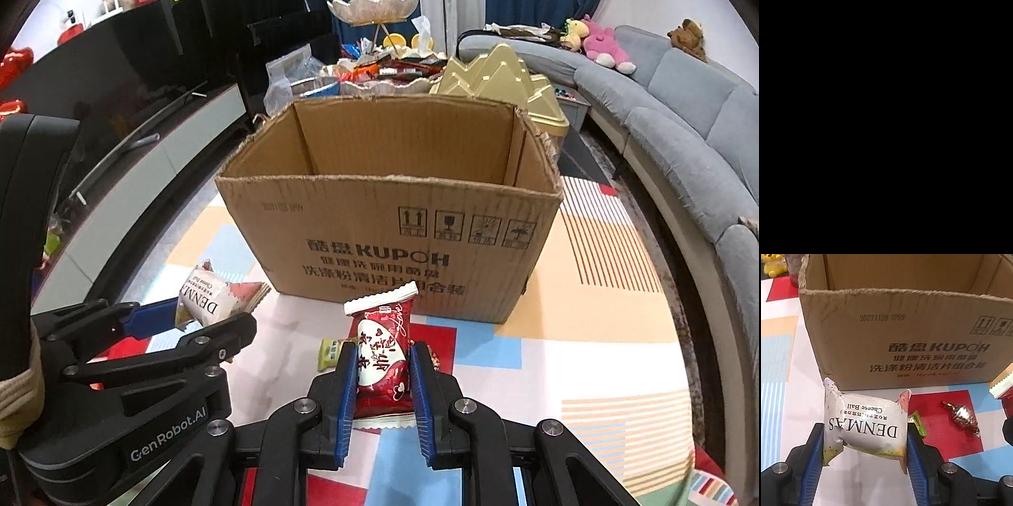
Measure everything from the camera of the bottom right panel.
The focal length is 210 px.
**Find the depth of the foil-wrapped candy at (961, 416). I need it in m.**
roughly 0.237 m

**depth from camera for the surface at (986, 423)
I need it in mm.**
roughly 251 mm

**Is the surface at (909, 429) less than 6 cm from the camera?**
no

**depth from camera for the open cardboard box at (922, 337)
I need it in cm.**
roughly 17.3 cm

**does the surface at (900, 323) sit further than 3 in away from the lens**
yes

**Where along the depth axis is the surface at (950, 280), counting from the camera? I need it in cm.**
roughly 28.2 cm

